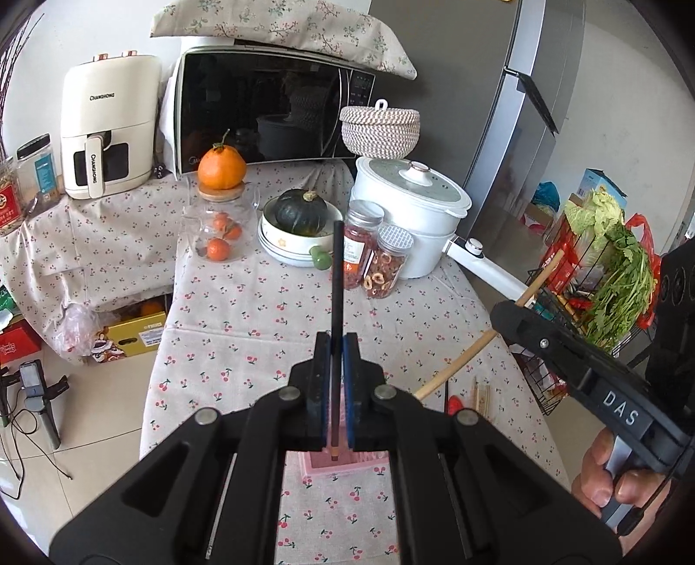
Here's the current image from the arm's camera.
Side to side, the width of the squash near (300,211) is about 9.6 centimeters.
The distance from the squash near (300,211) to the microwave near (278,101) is 25.1 centimeters.
